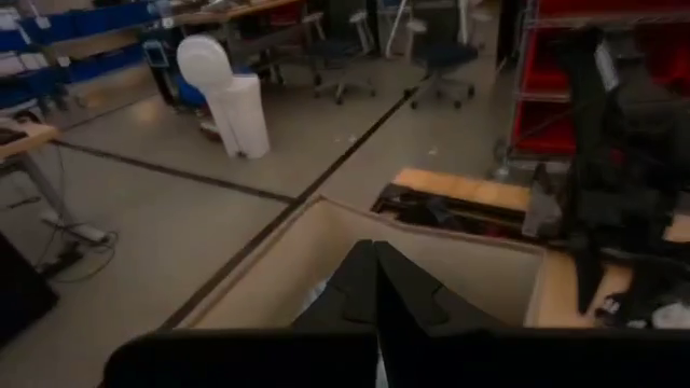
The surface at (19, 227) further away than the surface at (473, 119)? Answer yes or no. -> no
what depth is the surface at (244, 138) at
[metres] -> 2.84 m
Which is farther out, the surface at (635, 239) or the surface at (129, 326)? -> the surface at (129, 326)
